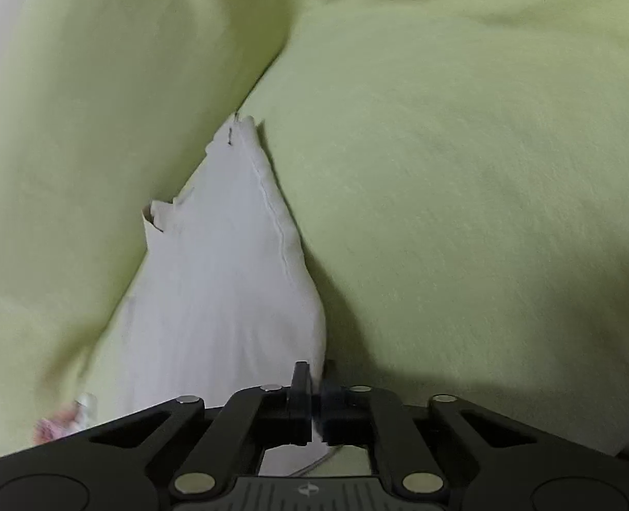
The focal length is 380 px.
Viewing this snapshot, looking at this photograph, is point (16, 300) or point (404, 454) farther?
point (16, 300)

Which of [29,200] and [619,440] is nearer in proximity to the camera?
[619,440]

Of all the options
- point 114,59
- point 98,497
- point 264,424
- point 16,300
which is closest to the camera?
point 98,497

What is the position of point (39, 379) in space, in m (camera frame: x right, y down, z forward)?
(-0.689, 0.299, 0.748)

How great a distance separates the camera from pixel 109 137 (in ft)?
1.707

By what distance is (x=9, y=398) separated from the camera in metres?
0.749

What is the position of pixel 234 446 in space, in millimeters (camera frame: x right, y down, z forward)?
(-16, 37, 68)

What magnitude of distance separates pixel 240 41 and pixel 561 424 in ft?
1.897

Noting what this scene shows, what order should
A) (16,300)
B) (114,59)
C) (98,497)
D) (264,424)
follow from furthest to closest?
(16,300), (114,59), (264,424), (98,497)

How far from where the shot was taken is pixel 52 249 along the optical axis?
1.935 feet

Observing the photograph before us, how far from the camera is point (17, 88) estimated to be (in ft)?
1.382

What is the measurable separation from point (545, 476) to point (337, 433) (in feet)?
0.168

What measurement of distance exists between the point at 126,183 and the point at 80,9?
298 mm

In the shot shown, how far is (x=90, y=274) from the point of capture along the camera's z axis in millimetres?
647

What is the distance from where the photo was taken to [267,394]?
92 mm

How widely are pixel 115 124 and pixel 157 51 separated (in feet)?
0.432

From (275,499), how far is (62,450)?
0.044 metres

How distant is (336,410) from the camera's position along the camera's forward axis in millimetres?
90

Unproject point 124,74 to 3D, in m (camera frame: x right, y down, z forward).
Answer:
(-0.276, -0.271, 0.472)

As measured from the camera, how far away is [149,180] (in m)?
0.584

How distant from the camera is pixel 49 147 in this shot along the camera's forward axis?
493mm

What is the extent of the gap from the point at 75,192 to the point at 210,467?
2.083 ft

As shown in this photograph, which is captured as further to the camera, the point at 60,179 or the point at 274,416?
the point at 60,179
